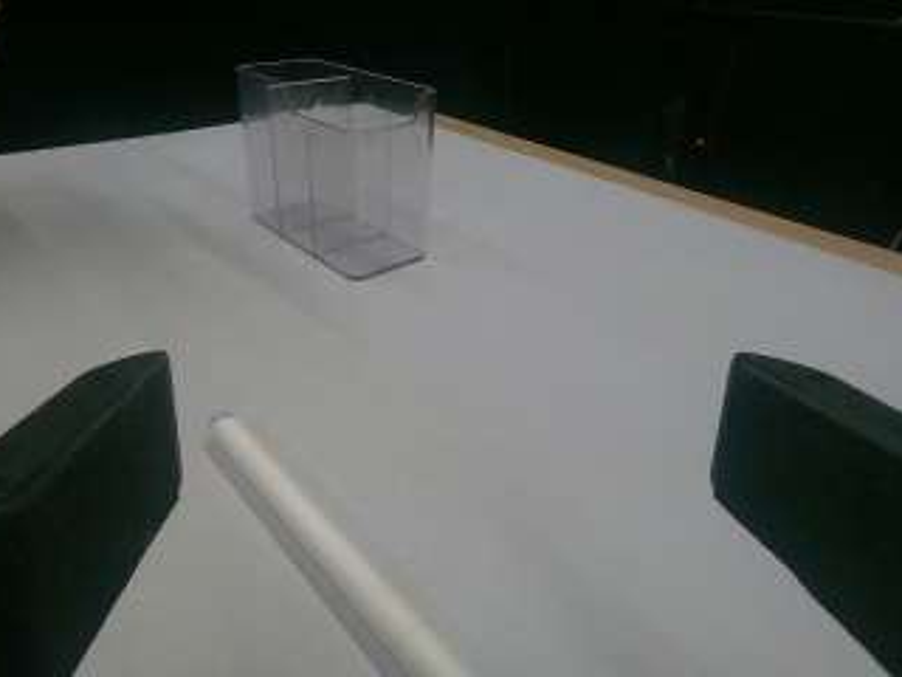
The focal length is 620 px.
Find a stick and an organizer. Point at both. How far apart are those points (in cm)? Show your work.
Stick: pixel (325, 551), depth ≈ 19.0 cm
Organizer: pixel (336, 162), depth ≈ 32.8 cm
Difference in the image plane ≈ 16.1 cm
Depth difference = 32.8 - 19.0 = 13.8 cm
Straight-line distance = √(difference in the image plane² + depth difference²) = √(16.1² + 13.8²) = 21.2 cm
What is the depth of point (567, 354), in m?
0.304
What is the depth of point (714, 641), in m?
0.178
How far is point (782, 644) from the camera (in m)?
0.177
